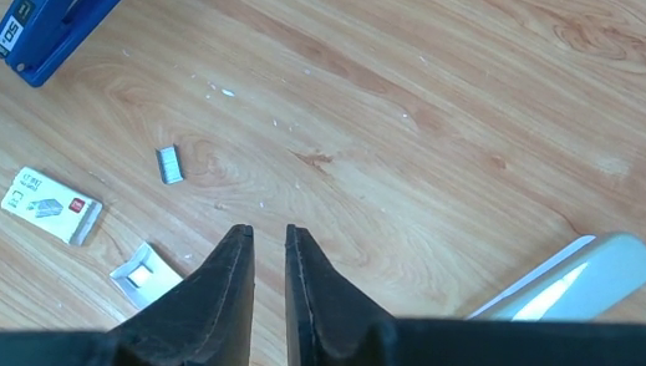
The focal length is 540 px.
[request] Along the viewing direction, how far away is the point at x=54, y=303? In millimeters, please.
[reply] 321 millimeters or so.
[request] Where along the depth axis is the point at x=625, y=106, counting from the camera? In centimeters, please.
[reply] 34.6 centimeters or so.
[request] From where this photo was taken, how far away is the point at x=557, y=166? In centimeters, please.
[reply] About 33.9 centimeters from the camera.
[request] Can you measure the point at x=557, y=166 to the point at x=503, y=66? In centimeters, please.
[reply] My estimate is 7.1 centimeters.
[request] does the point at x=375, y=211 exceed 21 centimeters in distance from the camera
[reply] Yes.
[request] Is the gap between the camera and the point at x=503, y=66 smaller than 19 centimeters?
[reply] No.
